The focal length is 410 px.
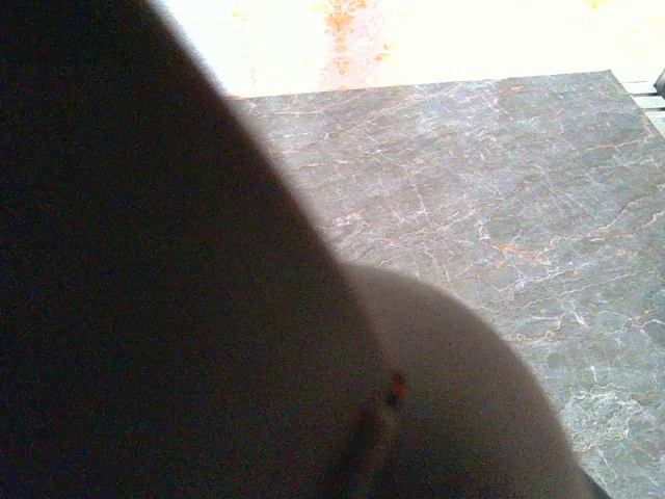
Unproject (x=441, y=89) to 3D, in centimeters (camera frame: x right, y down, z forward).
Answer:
(13.0, -19.4, 50.4)

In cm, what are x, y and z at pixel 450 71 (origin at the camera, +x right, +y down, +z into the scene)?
(14.2, -21.8, 50.4)

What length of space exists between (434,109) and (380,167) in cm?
11.7

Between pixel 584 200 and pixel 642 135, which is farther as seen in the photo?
pixel 642 135

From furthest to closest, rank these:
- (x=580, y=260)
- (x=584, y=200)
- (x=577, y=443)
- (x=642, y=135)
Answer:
(x=642, y=135) → (x=584, y=200) → (x=580, y=260) → (x=577, y=443)

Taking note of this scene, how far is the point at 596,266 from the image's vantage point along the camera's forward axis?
13.57 inches

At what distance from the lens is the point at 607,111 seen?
46.1 centimetres

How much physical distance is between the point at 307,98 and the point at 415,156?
169mm

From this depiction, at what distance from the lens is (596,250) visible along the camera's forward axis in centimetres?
35.5

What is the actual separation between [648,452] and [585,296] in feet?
0.375

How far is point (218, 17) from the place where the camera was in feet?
1.463

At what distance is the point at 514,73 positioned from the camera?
0.507 meters

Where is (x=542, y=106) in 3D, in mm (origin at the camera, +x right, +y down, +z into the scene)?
(242, -163, 473)

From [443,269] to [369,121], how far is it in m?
0.215

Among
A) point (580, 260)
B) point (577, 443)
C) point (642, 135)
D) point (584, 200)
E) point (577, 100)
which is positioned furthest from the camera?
point (577, 100)

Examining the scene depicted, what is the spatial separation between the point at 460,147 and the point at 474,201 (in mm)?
78

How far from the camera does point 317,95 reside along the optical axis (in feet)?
1.681

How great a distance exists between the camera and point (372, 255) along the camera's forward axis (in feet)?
1.201

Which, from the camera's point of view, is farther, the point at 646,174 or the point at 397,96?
the point at 397,96

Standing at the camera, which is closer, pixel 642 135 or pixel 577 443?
pixel 577 443

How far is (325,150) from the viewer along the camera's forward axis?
1.478 ft

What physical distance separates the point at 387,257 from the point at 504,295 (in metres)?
0.103

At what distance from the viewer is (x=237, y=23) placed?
1.485ft
